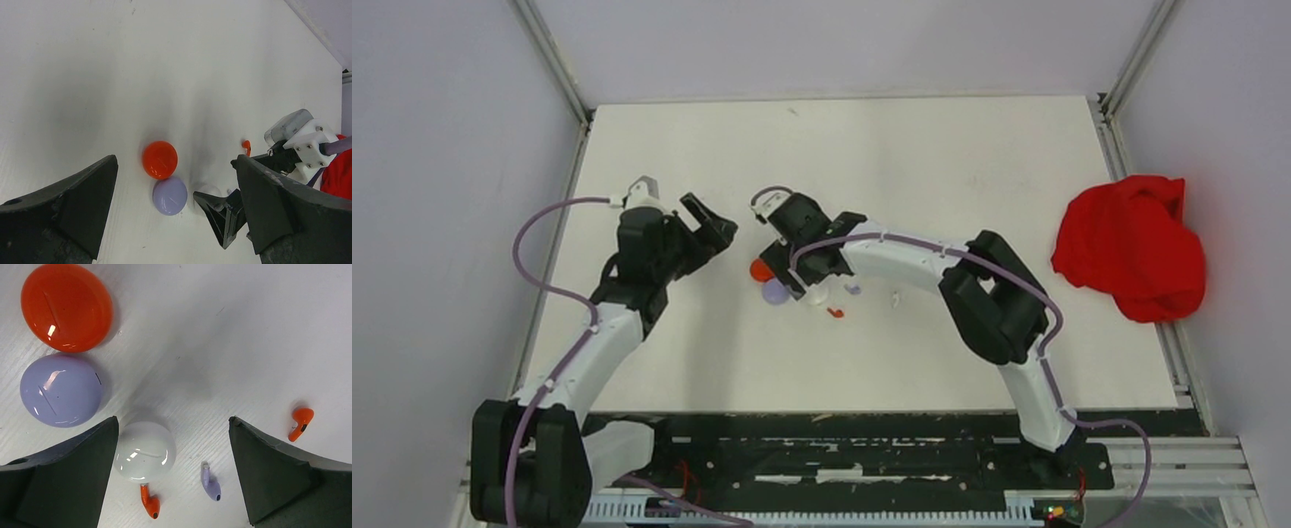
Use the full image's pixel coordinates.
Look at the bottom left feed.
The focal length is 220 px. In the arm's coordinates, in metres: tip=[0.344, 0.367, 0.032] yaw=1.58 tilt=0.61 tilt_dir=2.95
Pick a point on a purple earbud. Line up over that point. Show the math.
Purple earbud: pixel (209, 484)
Spot straight below the gripper: (170, 412)
Error right in the picture ≈ 0.034 m
Error up in the picture ≈ -0.069 m
Picture right, in the arm's axes = (cos(yaw), sin(yaw)) = (cos(1.58), sin(1.58)) = (-0.009, 1.000)
Picture up, in the arm's axes = (-sin(yaw), cos(yaw)) = (-1.000, -0.009)
Move = error right * picture right + error up * picture up = 0.034 * (-0.009, 1.000) + (-0.069) * (-1.000, -0.009) = (0.069, 0.035) m
Target = tip + move = (0.344, 0.367) + (0.069, 0.035) = (0.413, 0.402) m
Length of the move = sqrt(0.069^2 + 0.035^2) = 0.077 m
Lined up before moving (within 0.02 m)? 0.077 >= 0.02, so no
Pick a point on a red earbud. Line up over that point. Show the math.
Red earbud: pixel (148, 501)
Spot straight below the gripper: (170, 412)
Error right in the picture ≈ -0.020 m
Error up in the picture ≈ -0.082 m
Picture right, in the arm's axes = (cos(yaw), sin(yaw)) = (cos(1.58), sin(1.58)) = (-0.009, 1.000)
Picture up, in the arm's axes = (-sin(yaw), cos(yaw)) = (-1.000, -0.009)
Move = error right * picture right + error up * picture up = -0.020 * (-0.009, 1.000) + (-0.082) * (-1.000, -0.009) = (0.082, -0.019) m
Target = tip + move = (0.344, 0.367) + (0.082, -0.019) = (0.426, 0.348) m
Length of the move = sqrt(0.082^2 + (-0.019)^2) = 0.084 m
Lined up before moving (within 0.02 m)? 0.084 >= 0.02, so no
